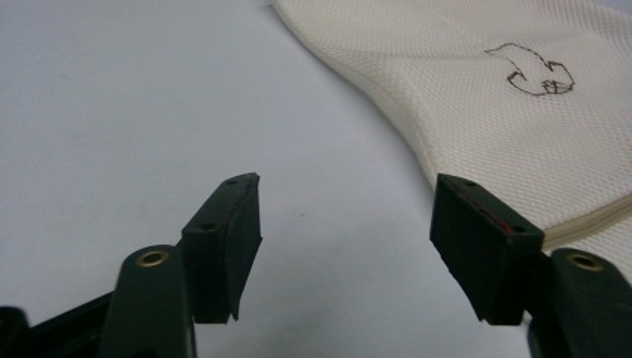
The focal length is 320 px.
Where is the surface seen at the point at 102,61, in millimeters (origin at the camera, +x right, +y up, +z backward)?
(-154, 84, -231)

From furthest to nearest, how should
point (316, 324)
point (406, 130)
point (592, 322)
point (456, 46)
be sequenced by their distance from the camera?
point (456, 46) → point (406, 130) → point (316, 324) → point (592, 322)

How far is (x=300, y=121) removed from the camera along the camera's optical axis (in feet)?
0.682

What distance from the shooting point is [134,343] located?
0.048 meters

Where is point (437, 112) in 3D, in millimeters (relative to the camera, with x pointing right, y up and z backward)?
(79, 44, -212)

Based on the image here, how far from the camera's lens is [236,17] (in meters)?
0.276

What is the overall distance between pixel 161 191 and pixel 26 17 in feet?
0.732

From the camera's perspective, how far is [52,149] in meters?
0.182

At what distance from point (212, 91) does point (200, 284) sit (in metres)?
0.175

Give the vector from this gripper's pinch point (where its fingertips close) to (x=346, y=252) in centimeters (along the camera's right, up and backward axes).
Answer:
(0.5, -2.8, -4.3)

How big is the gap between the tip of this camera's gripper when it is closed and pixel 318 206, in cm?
5.9

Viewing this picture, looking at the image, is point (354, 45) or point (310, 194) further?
point (354, 45)

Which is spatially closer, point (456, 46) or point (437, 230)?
point (437, 230)

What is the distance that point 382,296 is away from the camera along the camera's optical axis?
0.477ft

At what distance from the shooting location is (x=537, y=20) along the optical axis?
1.049 ft

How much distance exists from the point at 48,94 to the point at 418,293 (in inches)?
9.94

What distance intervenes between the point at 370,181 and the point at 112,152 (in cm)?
14.8

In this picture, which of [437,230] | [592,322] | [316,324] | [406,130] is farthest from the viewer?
[406,130]

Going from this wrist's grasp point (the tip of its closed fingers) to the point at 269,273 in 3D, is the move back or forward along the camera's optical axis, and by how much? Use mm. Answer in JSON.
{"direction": "forward", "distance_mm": 34}

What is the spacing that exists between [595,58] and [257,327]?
13.84 inches

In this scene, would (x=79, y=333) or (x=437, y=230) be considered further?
(x=437, y=230)

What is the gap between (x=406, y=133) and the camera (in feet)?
0.663

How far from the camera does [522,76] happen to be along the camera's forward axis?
248mm

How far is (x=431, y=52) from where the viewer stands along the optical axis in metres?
0.259

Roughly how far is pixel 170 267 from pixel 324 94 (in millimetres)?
182

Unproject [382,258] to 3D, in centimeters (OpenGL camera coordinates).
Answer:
(3.2, -3.8, -15.6)

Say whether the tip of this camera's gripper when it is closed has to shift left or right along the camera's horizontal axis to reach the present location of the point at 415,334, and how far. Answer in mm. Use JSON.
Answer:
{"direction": "right", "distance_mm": 32}
